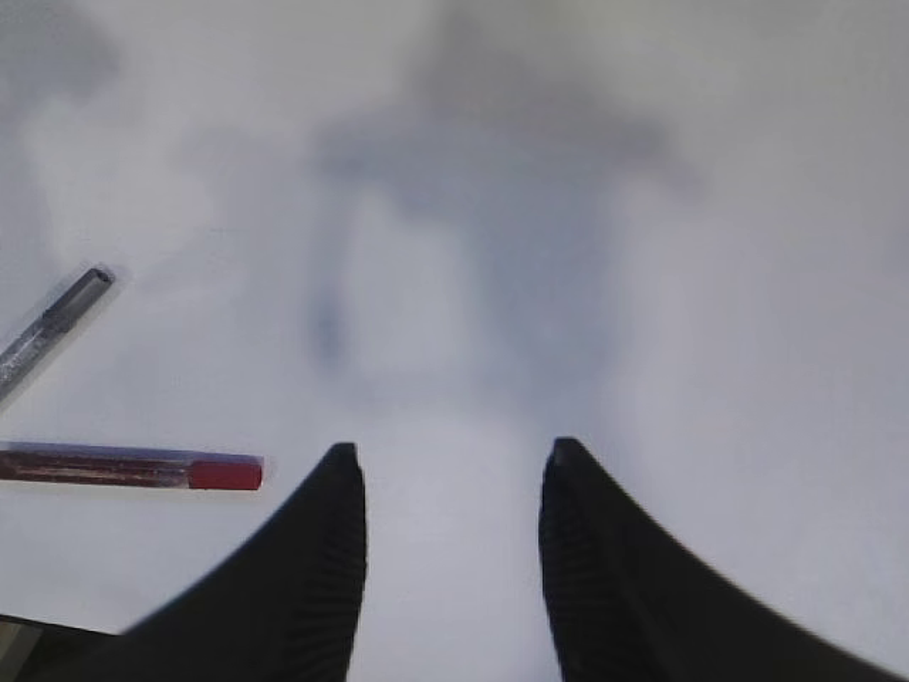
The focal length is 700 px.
Up or down, in the image from the gripper's camera, to point the fingers at the red pen at (129, 466)?
Answer: Down.
How far do I shift left or right to line up with the red pen at (129, 466) (centimetres)? A rough figure will do. Don't use digits.
Answer: Fifteen centimetres to the left.
Along the approach vector, what's the offset from the TCP to the red pen at (129, 466) (centimetres)? A rough figure will do. Don't use digits.
Answer: Nineteen centimetres.
